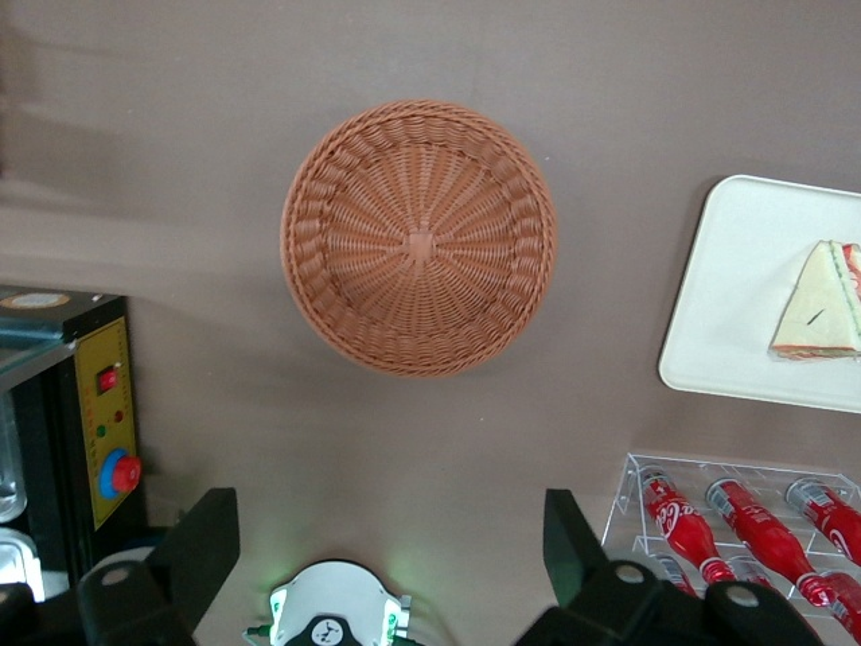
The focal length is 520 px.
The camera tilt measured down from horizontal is 73°.
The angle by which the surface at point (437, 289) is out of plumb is 87°.
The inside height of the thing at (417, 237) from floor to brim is 0.045 metres.
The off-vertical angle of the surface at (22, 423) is 88°.
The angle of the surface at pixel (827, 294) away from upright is 10°.
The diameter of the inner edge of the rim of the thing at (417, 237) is 0.274 metres.
